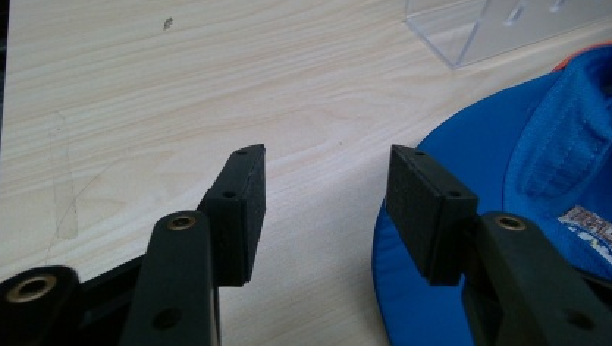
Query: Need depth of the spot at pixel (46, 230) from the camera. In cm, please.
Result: It's about 15.5 cm away.
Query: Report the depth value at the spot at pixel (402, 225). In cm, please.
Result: About 9.8 cm from the camera.
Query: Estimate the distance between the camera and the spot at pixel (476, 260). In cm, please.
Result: It's 7.3 cm away.
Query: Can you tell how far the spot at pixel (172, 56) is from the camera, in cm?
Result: About 22.2 cm from the camera.
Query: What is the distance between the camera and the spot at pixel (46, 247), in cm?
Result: 15.1 cm, roughly.
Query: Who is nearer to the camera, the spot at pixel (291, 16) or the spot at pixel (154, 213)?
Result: The spot at pixel (154, 213) is nearer the lens.
